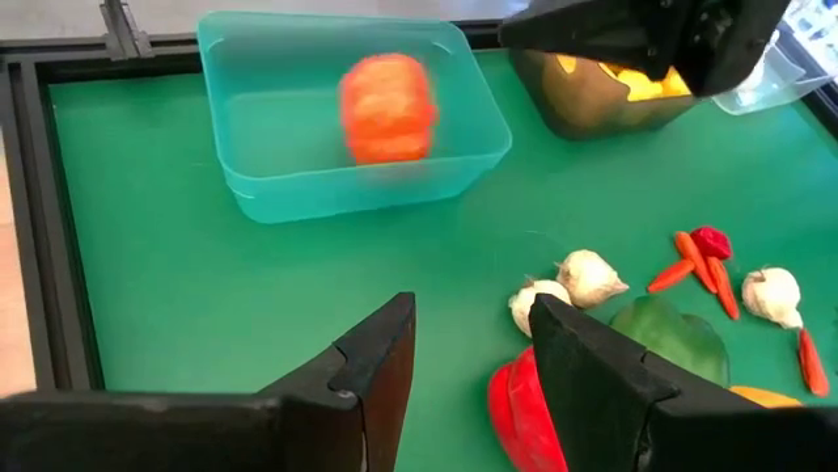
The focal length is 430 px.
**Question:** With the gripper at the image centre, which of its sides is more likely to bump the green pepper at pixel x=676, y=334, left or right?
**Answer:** Right.

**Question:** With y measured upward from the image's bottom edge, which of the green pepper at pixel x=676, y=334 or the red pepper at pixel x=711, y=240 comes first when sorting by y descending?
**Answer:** The red pepper.

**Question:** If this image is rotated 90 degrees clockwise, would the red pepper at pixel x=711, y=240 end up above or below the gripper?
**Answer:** Below.

